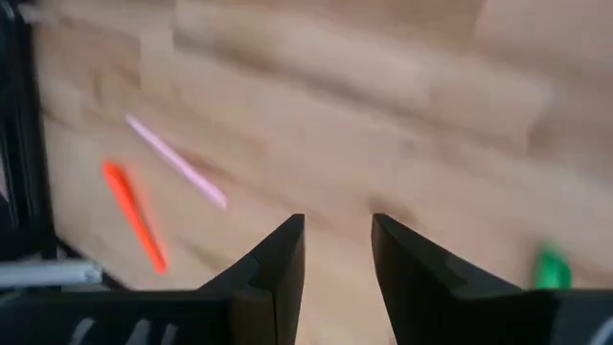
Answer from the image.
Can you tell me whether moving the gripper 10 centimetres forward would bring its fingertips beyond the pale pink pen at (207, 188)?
No.

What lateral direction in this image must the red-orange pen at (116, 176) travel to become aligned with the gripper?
right

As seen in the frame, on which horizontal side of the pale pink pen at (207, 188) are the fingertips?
right

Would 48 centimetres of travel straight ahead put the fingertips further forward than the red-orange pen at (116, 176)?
Yes.

